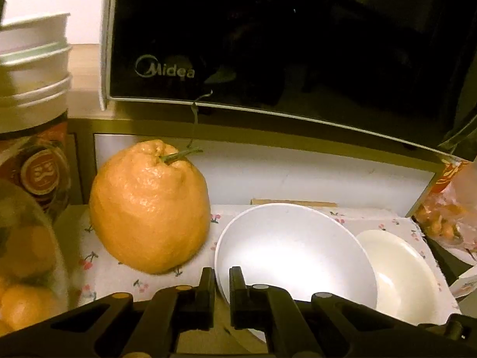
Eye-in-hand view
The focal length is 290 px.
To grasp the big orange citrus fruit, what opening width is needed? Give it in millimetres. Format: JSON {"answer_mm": 91}
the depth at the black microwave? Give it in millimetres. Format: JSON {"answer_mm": 159}
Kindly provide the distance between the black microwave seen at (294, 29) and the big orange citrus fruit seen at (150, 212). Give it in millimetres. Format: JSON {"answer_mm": 153}
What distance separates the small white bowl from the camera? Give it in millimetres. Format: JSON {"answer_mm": 216}
